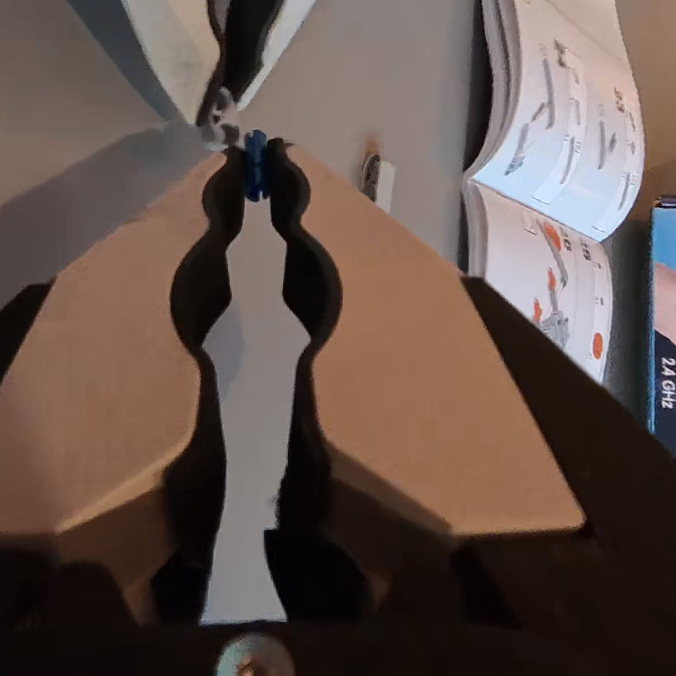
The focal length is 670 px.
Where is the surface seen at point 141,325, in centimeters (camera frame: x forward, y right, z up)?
(8.7, -2.6, 0.3)

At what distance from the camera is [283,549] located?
0.664 ft

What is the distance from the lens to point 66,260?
0.477ft

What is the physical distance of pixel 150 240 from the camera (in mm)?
100

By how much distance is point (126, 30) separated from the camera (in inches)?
5.87

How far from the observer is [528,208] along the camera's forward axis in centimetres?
29.3

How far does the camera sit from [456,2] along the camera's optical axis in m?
0.254

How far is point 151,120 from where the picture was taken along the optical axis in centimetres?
15.7

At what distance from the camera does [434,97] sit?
0.246 m

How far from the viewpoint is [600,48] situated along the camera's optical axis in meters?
0.317

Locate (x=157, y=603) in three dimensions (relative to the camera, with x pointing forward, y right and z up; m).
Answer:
(0.172, -0.045, -0.061)
